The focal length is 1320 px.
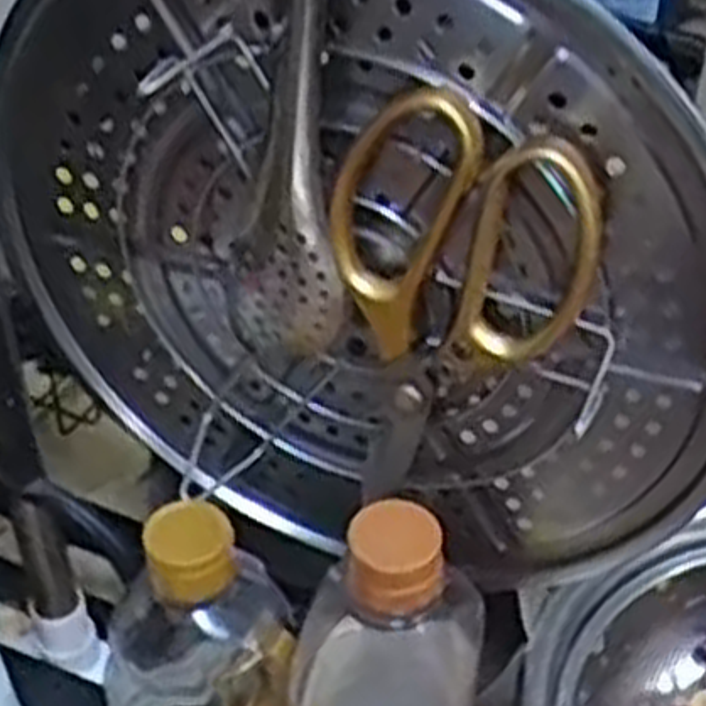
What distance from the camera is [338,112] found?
45.9 cm

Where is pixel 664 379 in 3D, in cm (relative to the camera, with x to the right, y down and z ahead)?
(11.4, 0.9, 47.9)

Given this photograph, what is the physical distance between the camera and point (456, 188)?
17.57 inches

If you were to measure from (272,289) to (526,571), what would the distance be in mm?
182

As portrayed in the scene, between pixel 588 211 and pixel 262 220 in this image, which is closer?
pixel 588 211

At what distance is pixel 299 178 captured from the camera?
1.539 feet

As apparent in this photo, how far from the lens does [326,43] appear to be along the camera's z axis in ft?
1.452

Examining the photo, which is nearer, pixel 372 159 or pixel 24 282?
pixel 372 159

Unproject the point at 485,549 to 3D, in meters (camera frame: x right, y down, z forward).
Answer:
(0.059, 0.087, 0.579)

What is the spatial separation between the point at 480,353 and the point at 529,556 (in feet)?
0.447

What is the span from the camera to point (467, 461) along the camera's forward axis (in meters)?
0.546

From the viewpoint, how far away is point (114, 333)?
22.79 inches

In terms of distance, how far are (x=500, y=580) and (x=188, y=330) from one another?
0.177 meters

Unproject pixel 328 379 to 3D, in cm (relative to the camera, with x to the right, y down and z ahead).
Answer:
(-1.0, 1.1, 54.3)

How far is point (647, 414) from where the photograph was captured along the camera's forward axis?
490mm

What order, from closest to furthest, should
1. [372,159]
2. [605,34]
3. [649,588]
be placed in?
[605,34] < [372,159] < [649,588]

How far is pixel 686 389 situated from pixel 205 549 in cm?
19.2

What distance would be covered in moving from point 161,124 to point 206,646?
8.06 inches

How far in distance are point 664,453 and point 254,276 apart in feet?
0.563

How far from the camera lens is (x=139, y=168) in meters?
0.513

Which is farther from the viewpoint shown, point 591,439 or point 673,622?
point 673,622

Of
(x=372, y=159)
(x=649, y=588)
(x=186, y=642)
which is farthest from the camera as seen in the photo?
(x=649, y=588)

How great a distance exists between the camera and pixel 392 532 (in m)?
0.449
